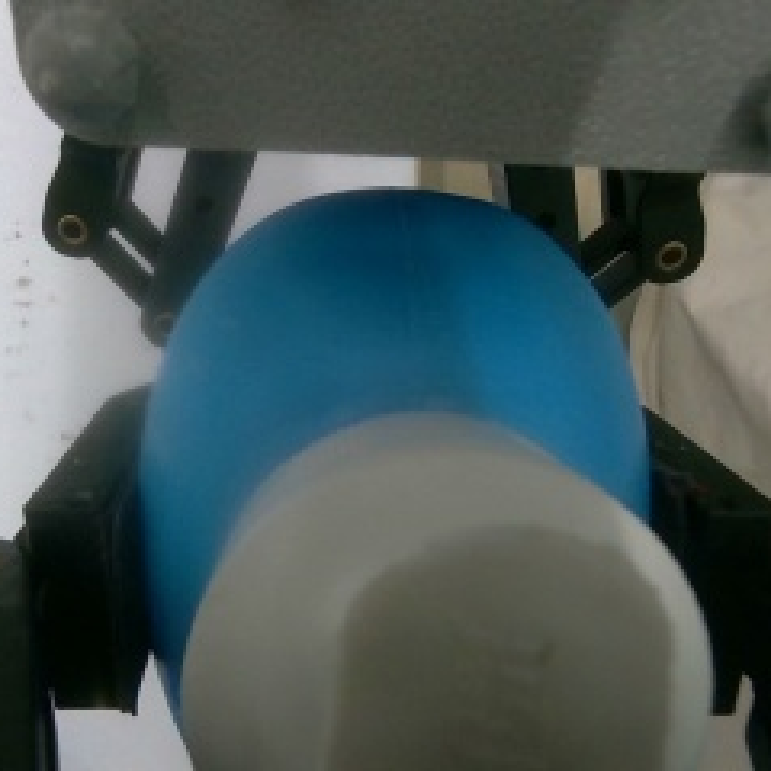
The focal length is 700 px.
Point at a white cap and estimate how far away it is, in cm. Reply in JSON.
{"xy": [448, 621], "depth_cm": 5.1}
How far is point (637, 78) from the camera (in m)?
0.08
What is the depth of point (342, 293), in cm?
7.5
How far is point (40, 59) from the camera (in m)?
0.07
